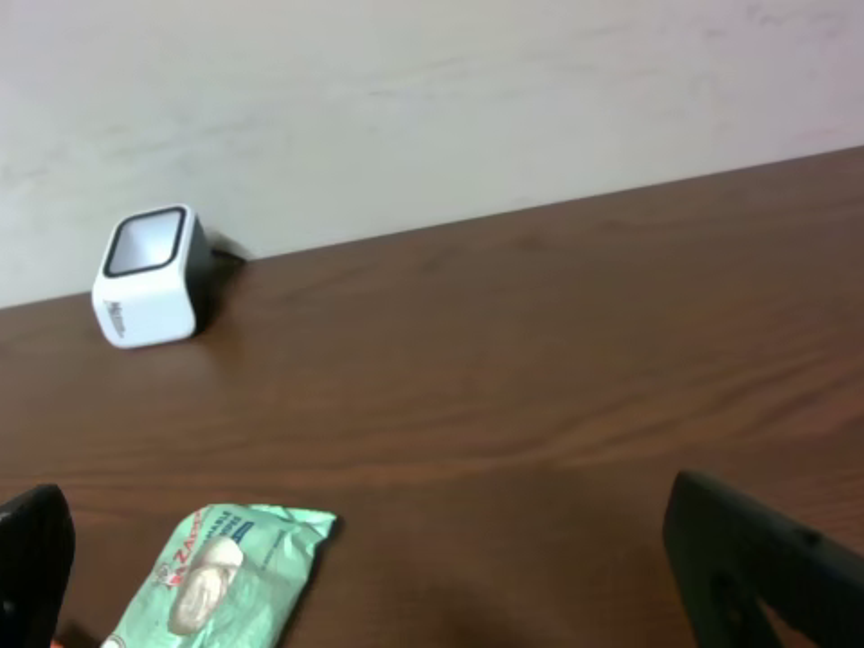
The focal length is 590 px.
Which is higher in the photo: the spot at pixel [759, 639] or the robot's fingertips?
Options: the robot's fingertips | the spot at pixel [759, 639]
the robot's fingertips
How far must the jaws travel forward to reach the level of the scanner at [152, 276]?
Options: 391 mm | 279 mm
391 mm
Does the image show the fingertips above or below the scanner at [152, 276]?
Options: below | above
below
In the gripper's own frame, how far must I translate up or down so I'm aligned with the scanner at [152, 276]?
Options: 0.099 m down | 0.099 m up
0.099 m down
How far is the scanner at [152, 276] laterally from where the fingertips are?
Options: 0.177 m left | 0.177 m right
0.177 m left
